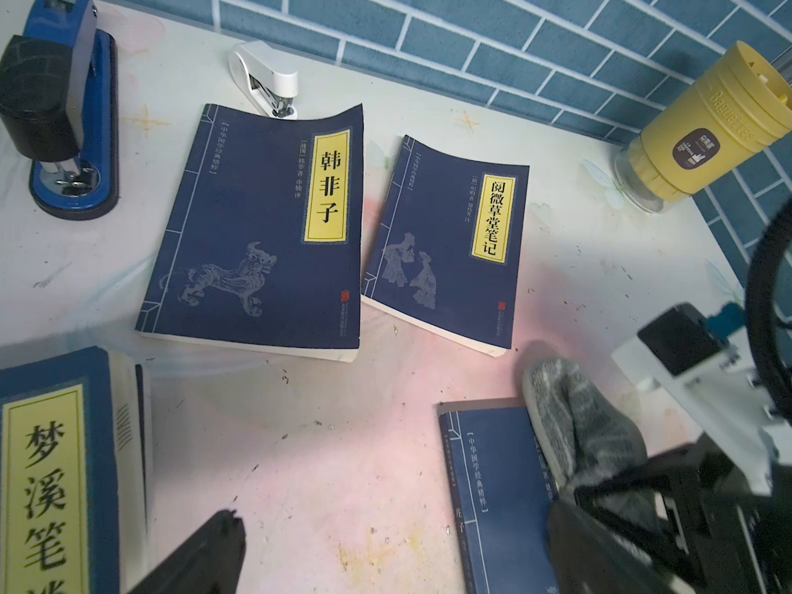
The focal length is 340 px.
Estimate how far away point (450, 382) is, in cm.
26.3
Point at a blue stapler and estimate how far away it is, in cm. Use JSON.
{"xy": [53, 88], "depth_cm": 17.1}
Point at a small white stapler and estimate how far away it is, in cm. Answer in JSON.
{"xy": [264, 76], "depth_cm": 26.3}
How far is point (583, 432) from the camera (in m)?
0.254
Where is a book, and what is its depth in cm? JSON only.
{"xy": [254, 284], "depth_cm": 22.1}
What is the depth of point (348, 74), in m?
0.346
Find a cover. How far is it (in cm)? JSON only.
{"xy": [501, 481], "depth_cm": 24.0}
